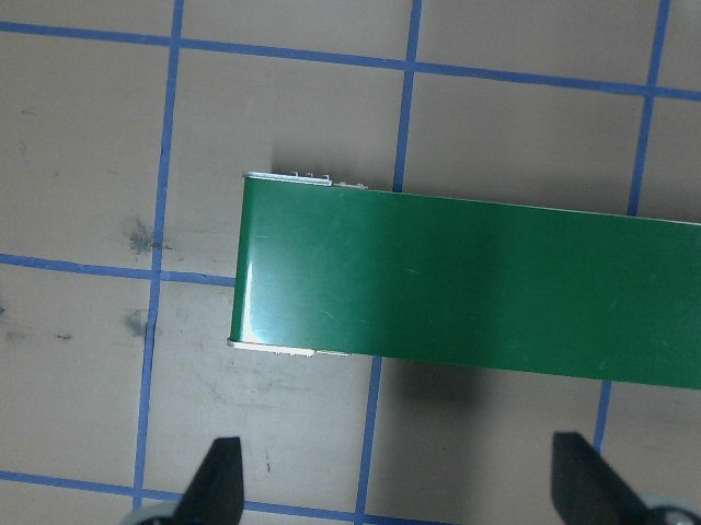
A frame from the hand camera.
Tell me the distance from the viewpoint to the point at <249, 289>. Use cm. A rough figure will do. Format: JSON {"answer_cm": 46}
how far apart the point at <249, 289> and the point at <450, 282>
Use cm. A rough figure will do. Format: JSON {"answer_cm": 18}
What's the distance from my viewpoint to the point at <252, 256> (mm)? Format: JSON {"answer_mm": 454}
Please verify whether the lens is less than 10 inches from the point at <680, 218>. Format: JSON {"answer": false}
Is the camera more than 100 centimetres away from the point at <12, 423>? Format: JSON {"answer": false}
